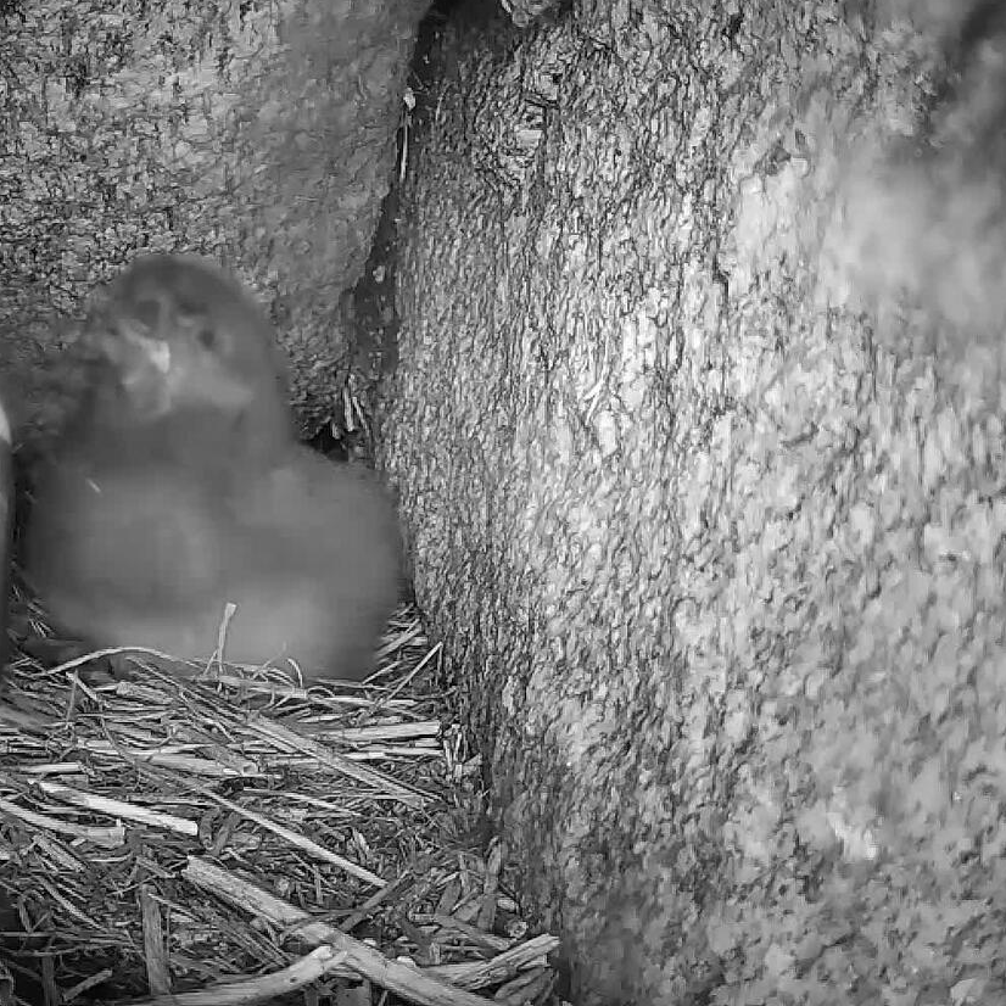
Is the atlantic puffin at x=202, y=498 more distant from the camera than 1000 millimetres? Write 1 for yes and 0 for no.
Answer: 0
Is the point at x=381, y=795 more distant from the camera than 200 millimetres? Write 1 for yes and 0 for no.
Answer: 1
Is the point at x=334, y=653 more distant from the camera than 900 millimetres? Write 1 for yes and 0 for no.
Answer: 0
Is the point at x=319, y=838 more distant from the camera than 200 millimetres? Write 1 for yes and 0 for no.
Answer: 1
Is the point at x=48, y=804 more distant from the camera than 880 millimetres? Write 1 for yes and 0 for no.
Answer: 0
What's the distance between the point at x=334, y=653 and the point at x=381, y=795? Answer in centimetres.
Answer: It's about 6.2 centimetres.
